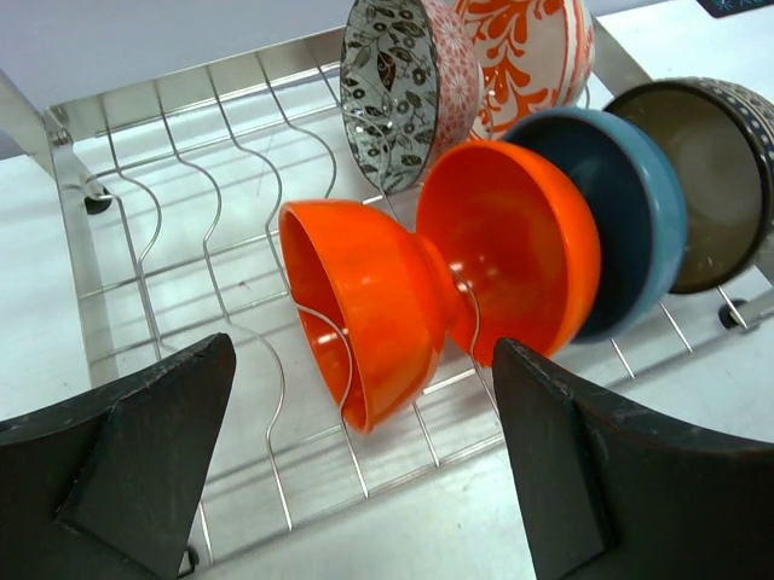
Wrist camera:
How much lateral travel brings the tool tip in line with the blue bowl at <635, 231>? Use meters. 0.112 m right
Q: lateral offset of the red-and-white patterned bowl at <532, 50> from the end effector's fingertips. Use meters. 0.107 m right
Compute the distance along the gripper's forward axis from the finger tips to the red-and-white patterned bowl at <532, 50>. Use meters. approx. 0.245 m
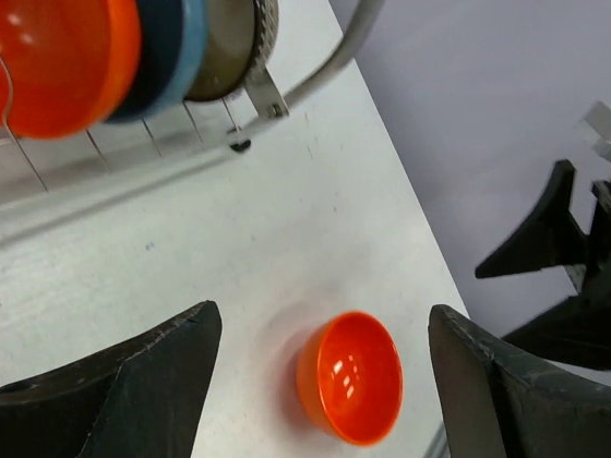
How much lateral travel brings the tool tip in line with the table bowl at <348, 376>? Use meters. 0.015 m right
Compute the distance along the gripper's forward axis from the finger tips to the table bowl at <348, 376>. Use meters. approx. 0.091 m
